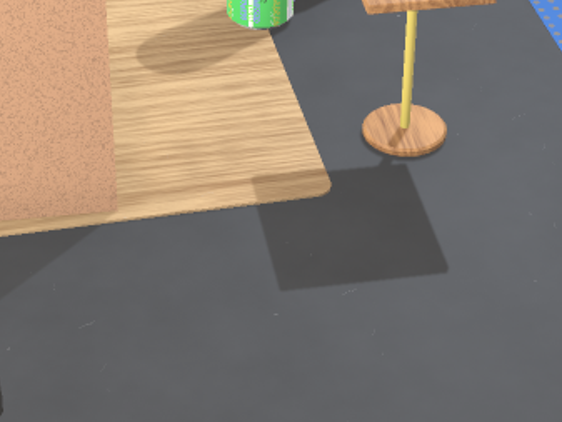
Please give distance of the surface at x=554, y=5 from the surface at x=199, y=25. Tell me briefly.
Straight line: 1.42 m.
I'm trying to tell which is farther from the camera, the surface at x=434, y=142 or the surface at x=552, y=20. Answer in a sentence.
My answer is the surface at x=552, y=20.
i need the depth for the surface at x=100, y=361
Tell me briefly.
Somewhere near 1.15 m.
depth of the surface at x=229, y=179
Tell me briefly.
Roughly 1.32 m from the viewpoint.
What's the camera depth reading for the surface at x=389, y=40? Answer in a sentence.
Its depth is about 1.49 m.
Straight-line distance, the surface at x=434, y=142 to the surface at x=100, y=361? Tell me briefly.
Approximately 0.35 m.
From where this photo was taken, how far away is the surface at x=199, y=25? Answer in a sentence.
It's 1.50 m away.
What's the depth of the surface at x=554, y=5 in this frame? Tell me briefly.
Roughly 2.80 m.
